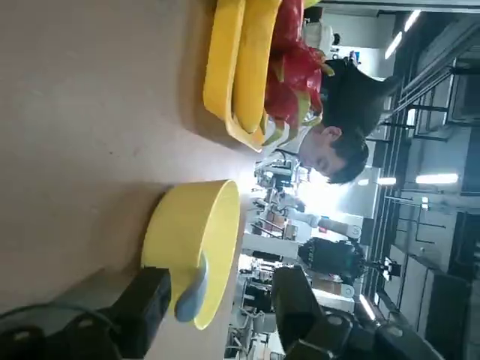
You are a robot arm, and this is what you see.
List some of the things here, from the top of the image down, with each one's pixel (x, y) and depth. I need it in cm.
- yellow tray: [242, 31]; 29.5 cm
- yellow bowl: [190, 219]; 19.0 cm

